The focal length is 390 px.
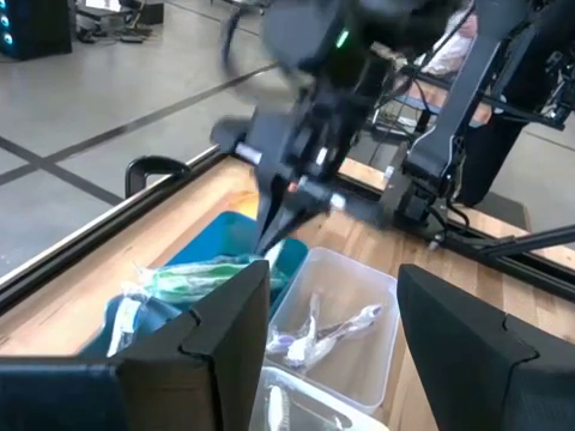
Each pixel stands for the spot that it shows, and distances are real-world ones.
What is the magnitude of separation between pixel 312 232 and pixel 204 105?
265.7cm

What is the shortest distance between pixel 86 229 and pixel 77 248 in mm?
33

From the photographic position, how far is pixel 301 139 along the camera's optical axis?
29.2 cm

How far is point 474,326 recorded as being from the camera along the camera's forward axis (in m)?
0.068

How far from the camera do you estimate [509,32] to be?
0.483 metres

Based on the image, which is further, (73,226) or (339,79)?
(73,226)

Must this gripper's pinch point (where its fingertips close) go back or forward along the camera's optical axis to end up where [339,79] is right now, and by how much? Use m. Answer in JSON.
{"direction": "forward", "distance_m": 0.195}

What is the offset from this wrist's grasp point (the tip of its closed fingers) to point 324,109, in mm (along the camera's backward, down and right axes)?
(-199, -104, 16)

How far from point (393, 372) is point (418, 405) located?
43mm

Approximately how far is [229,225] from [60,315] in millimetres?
218

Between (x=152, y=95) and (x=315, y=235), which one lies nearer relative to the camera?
(x=315, y=235)

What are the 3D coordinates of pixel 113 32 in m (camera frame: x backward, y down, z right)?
(-3.800, -1.774, -1.690)

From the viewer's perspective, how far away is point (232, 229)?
526mm

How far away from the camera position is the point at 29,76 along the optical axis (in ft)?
9.117

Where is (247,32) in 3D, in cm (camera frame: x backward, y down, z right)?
(-498.6, -234.3, -51.1)

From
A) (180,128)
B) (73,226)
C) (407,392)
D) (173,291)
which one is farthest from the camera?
(180,128)

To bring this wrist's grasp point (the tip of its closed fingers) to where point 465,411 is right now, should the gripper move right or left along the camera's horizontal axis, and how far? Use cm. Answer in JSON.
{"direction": "right", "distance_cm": 2.0}

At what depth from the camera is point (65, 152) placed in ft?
7.028

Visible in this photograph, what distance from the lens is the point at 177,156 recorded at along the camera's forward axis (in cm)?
236.5

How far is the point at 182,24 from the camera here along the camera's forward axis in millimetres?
4698

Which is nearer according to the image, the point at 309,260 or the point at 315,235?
the point at 309,260

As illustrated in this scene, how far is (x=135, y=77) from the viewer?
3190 millimetres

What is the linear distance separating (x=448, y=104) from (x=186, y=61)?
11.871 ft

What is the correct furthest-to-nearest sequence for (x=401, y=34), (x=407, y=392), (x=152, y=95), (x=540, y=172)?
(x=540, y=172) → (x=152, y=95) → (x=407, y=392) → (x=401, y=34)

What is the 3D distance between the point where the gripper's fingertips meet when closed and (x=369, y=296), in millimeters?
412

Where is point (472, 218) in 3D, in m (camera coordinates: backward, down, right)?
(-0.760, 0.006, 0.370)

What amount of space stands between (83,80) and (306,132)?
3.181 m
